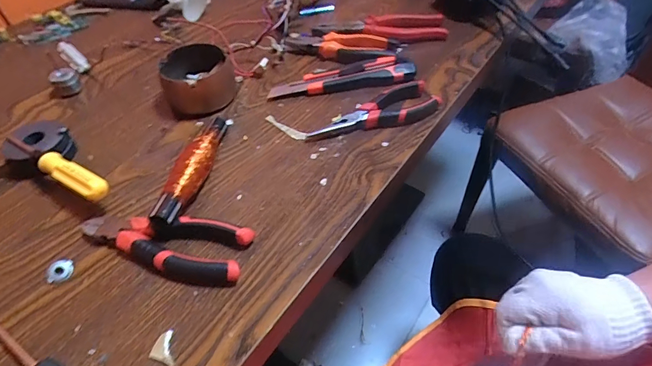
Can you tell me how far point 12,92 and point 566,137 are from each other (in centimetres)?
96.7

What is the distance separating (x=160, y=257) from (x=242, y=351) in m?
0.11

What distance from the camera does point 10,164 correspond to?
1.322ft

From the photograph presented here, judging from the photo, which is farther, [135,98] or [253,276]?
[135,98]

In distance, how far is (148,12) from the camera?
2.144 ft

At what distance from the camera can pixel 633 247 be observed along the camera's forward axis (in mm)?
652

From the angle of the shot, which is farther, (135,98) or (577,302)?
(135,98)

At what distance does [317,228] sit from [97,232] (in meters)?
0.20

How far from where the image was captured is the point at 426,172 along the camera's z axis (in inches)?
50.97

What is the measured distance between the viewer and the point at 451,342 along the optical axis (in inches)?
24.33

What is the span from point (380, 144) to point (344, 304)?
755 mm

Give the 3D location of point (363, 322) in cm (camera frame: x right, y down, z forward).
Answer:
(10.1, 37.8, 104.8)

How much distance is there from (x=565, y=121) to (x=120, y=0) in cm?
89.5

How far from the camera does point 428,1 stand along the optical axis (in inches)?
23.28

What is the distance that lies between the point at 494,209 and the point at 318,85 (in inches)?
33.86

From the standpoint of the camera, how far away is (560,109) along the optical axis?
835 millimetres

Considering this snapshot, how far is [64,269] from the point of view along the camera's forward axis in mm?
334

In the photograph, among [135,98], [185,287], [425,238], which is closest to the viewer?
[185,287]

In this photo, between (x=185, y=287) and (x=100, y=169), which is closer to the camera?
(x=185, y=287)

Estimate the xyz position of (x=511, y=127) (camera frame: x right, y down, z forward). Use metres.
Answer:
(0.379, -0.113, 0.789)

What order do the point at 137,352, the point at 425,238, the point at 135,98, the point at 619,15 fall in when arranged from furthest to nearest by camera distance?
the point at 425,238
the point at 619,15
the point at 135,98
the point at 137,352

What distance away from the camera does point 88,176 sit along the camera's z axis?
360 millimetres

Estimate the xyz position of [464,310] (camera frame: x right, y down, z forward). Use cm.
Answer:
(22.2, 20.4, 62.2)
